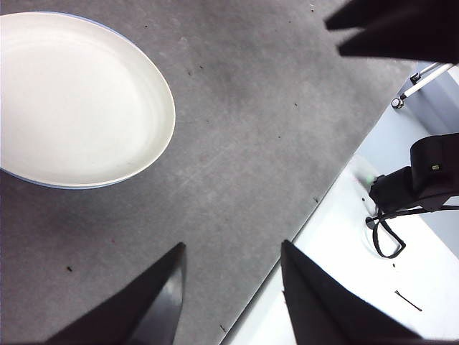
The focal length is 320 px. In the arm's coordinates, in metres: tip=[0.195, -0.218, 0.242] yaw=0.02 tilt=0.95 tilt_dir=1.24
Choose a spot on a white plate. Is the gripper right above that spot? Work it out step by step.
White plate: at (88, 111)
Spot straight below the gripper: (131, 314)
Gap right in the image ≈ -0.075 m
Gap up in the image ≈ 0.185 m
Image right, in the arm's axes = (cos(yaw), sin(yaw)) = (cos(0.02), sin(0.02)) = (1.000, 0.020)
Image up, in the arm's axes = (-sin(yaw), cos(yaw)) = (-0.020, 1.000)
Move = gap right × image right + gap up × image up = -0.075 × (1.000, 0.020) + 0.185 × (-0.020, 1.000) = (-0.079, 0.183) m
Target = tip + move = (0.195, -0.218) + (-0.079, 0.183) = (0.116, -0.035) m
Distance to move = √((-0.079)² + 0.183²) = 0.199 m
Lined up (within 0.02 m)? 0.199 ≥ 0.02, so no
